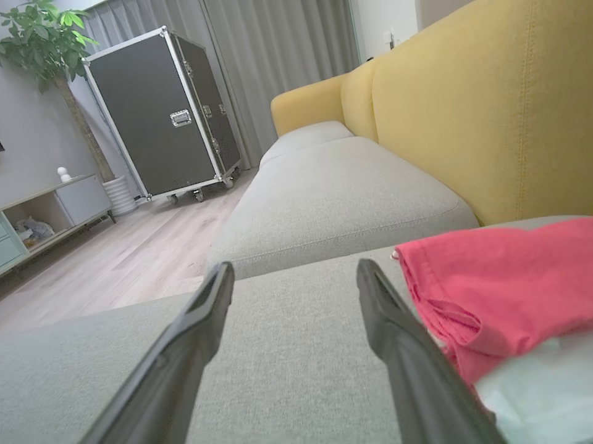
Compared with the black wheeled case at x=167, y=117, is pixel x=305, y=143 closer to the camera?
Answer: Yes.
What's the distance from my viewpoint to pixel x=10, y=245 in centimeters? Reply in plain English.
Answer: Looks like 186 cm.
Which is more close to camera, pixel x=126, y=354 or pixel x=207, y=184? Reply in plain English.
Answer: The nearer one is pixel x=126, y=354.
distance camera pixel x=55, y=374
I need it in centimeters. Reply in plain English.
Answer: 32 cm from the camera.
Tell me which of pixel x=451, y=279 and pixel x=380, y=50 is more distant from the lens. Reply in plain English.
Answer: Pixel x=380, y=50 is farther.
